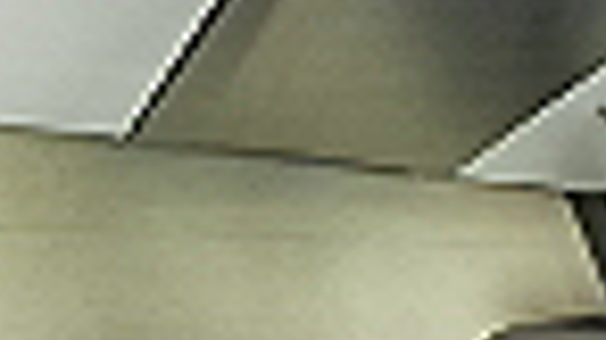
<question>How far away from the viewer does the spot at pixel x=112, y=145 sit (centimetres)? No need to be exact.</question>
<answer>Around 115 centimetres.</answer>
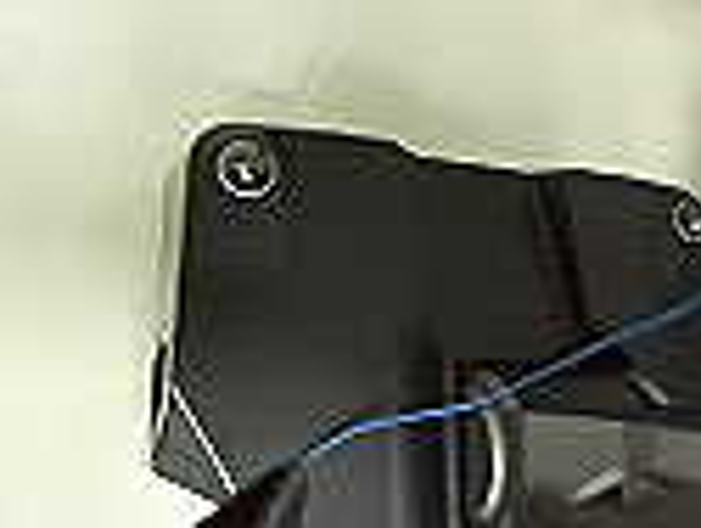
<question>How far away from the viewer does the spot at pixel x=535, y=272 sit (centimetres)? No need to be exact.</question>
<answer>Around 58 centimetres.</answer>
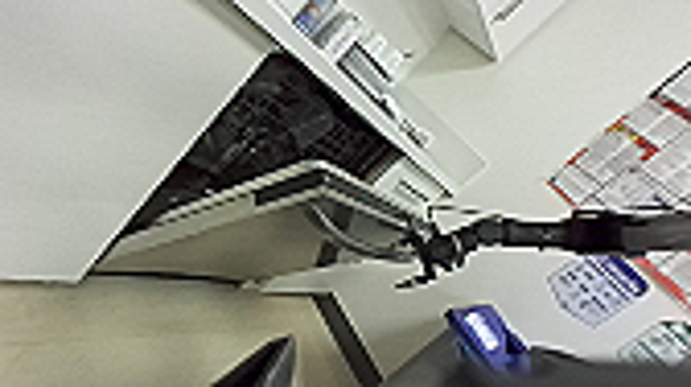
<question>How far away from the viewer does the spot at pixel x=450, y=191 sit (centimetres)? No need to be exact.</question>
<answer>Around 163 centimetres.</answer>
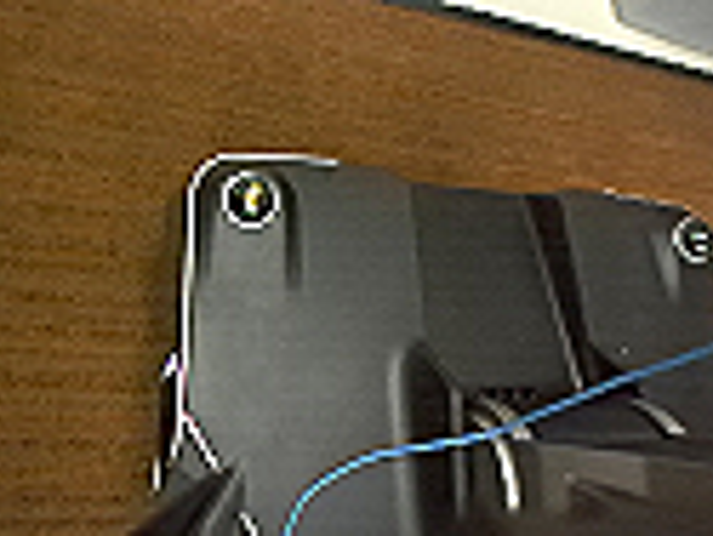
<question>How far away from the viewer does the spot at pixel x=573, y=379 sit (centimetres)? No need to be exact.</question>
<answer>Around 59 centimetres.</answer>
